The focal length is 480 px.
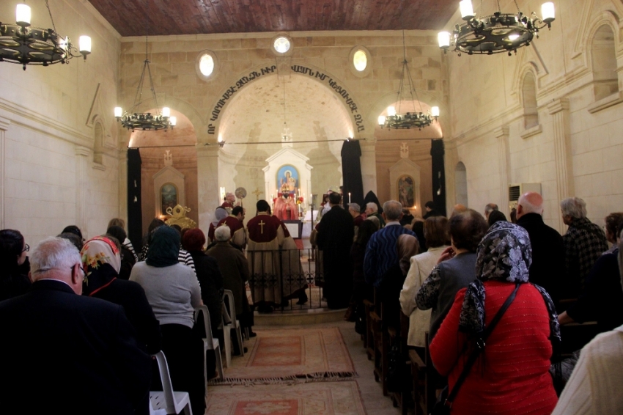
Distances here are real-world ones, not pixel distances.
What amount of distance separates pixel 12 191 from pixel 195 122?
5.36 m

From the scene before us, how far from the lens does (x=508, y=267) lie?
1739 mm

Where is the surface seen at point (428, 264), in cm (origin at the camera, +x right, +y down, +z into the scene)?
(71, 34, 294)

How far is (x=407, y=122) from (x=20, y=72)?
7591 millimetres

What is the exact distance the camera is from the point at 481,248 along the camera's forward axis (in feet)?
5.98

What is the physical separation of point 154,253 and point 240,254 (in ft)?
6.98

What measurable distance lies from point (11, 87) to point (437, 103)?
959 centimetres

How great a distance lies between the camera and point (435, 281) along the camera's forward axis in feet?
7.56

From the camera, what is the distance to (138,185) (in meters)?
13.0

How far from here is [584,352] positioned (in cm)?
88

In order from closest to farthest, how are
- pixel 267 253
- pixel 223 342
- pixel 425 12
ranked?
pixel 223 342
pixel 267 253
pixel 425 12

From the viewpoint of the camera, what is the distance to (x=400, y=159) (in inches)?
602

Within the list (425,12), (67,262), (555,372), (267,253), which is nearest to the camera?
(67,262)

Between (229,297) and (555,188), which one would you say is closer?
(229,297)

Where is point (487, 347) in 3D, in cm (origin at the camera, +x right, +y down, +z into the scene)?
(64, 51, 175)

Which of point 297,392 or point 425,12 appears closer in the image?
point 297,392

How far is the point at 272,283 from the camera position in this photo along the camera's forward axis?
22.6 feet

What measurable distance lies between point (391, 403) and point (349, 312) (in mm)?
1906

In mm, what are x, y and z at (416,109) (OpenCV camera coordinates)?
(3049, -2836, 14016)

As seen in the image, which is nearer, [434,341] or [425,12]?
[434,341]

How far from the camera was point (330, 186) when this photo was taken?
1638cm

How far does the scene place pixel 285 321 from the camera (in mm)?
6891

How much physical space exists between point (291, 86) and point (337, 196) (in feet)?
27.0
